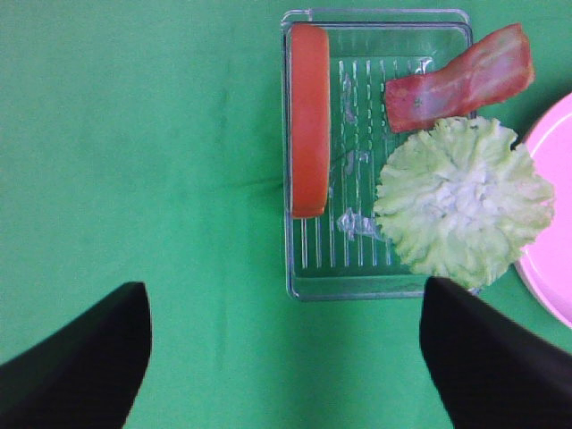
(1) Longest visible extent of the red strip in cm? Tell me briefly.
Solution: A ruler laid along the red strip would read about 10.1 cm.
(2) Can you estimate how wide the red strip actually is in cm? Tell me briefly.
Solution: Side to side, the width of the red strip is about 2.0 cm.
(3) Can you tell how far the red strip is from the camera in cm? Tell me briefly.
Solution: From where the picture was taken, the red strip is about 22.6 cm away.
